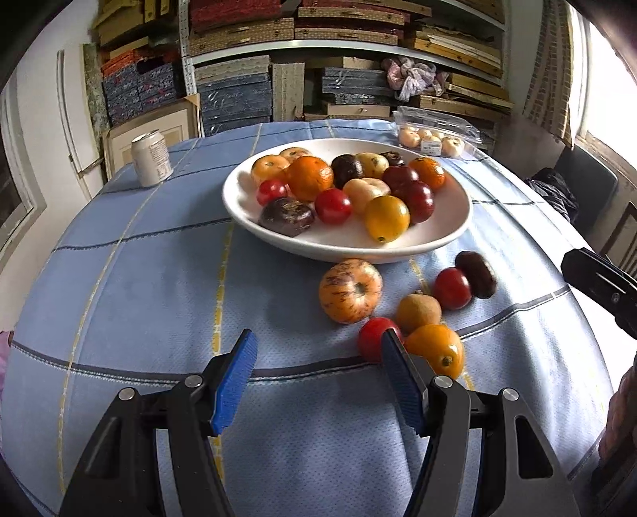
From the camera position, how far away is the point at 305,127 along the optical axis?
0.481 meters

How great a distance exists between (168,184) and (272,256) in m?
0.267

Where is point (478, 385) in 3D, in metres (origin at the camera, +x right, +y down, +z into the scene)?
(0.104, 0.076, 0.123)

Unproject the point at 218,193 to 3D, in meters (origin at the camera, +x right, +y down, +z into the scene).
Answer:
(-0.130, -0.100, 0.285)

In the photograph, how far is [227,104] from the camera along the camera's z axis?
3.310 feet

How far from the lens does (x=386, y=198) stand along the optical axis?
0.601 ft

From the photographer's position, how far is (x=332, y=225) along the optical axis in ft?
0.684

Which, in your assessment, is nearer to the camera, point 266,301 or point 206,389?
point 206,389

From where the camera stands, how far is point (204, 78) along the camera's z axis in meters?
0.872

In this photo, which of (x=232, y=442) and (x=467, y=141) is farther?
(x=467, y=141)

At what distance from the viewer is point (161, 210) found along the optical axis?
0.869 ft

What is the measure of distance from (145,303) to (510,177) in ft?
1.978

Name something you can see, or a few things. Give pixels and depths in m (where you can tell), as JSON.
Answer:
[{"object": "red fruit", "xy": [452, 288], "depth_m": 0.153}, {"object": "blue checked tablecloth", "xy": [139, 286], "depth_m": 0.179}, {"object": "dark purple fruit", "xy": [476, 275], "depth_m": 0.151}, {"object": "small tan fruit", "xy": [418, 313], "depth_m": 0.140}, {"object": "white bowl", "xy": [446, 235]}, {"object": "striped orange fruit", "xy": [350, 290], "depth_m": 0.141}]

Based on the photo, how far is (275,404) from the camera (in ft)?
0.402

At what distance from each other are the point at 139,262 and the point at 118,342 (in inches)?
3.64

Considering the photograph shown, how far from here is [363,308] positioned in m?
0.143

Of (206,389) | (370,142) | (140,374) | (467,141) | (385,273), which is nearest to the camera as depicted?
(206,389)

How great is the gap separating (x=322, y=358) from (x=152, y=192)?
0.362 metres
